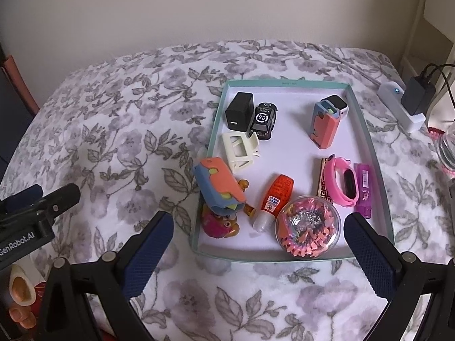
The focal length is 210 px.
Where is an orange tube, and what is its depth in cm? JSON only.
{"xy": [275, 201], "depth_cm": 23.6}
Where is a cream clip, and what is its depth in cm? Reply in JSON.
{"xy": [239, 148], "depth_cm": 28.1}
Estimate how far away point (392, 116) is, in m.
0.336
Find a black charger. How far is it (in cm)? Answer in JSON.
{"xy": [407, 107], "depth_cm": 30.0}
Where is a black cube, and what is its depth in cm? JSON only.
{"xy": [239, 111], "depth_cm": 29.6}
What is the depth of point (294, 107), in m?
0.351
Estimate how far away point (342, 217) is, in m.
0.236
